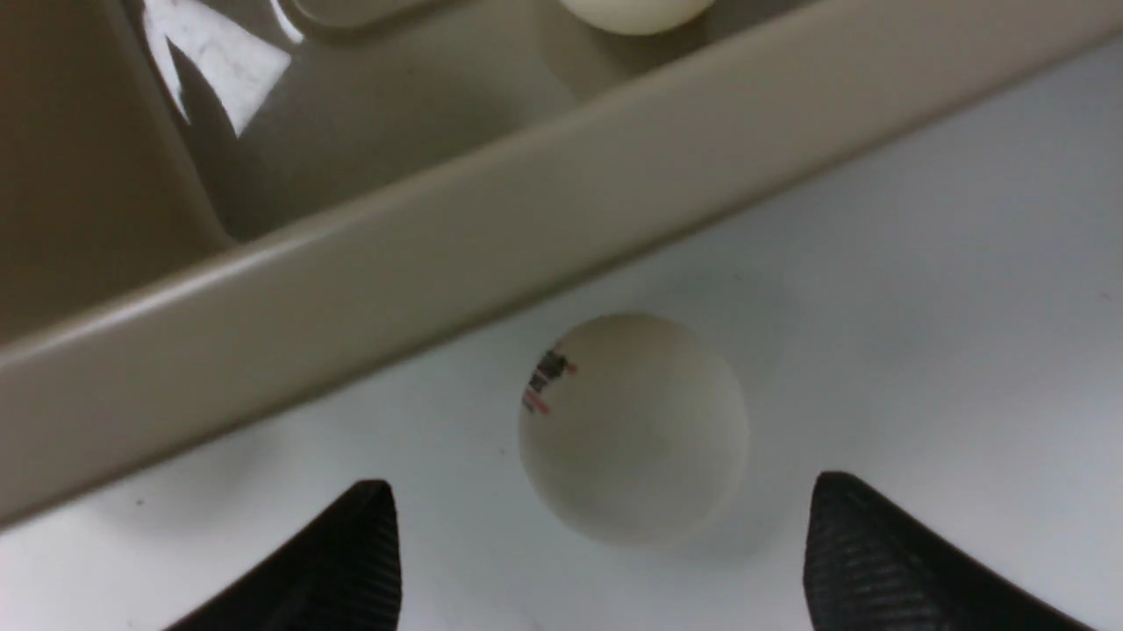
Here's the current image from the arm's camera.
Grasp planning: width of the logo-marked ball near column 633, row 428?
Roughly 3.8 centimetres.
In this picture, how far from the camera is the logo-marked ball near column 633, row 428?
Roughly 12.5 centimetres.
